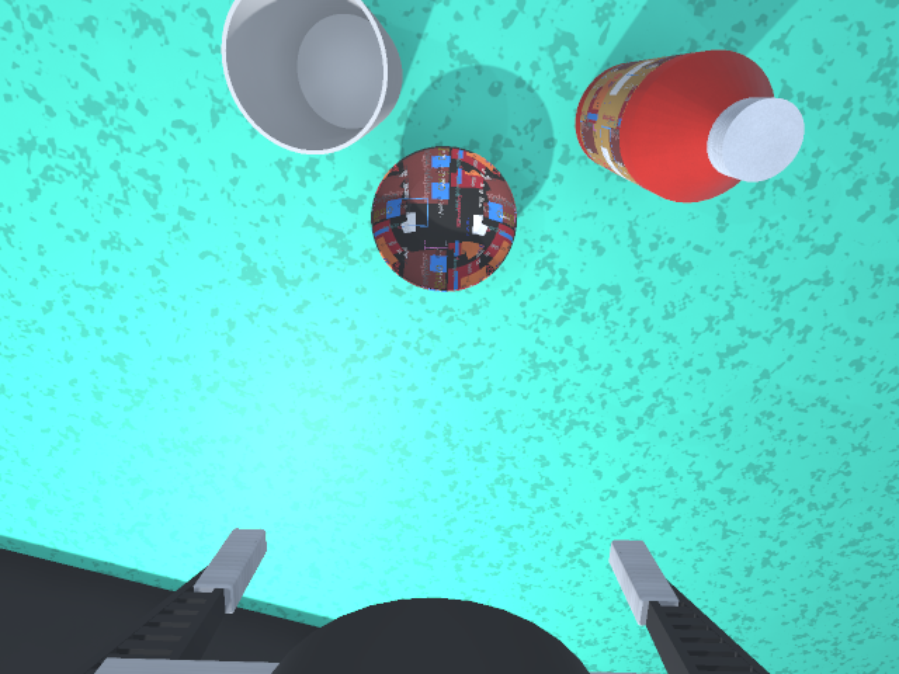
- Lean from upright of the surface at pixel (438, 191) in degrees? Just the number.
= 90
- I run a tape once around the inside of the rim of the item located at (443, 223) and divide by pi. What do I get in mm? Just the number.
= 97
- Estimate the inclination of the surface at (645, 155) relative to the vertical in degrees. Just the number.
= 31
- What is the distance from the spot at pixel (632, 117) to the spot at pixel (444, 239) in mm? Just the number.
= 172
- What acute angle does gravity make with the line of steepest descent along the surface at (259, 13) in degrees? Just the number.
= 1
